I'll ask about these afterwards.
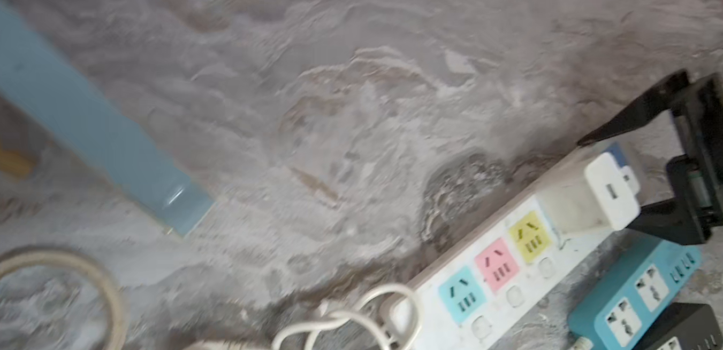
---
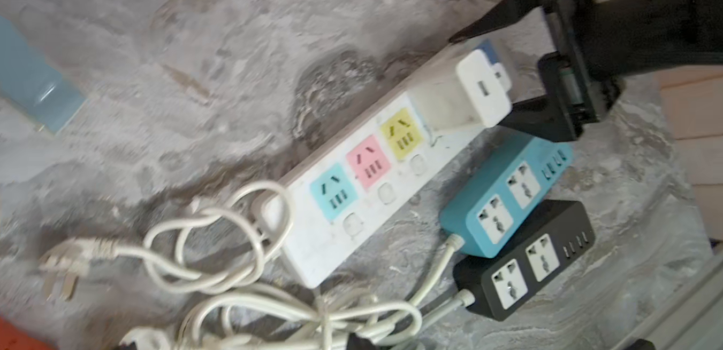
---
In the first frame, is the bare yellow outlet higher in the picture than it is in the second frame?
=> no
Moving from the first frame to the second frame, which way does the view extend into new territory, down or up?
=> down
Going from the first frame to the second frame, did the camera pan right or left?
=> right
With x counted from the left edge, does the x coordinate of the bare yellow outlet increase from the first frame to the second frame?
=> no
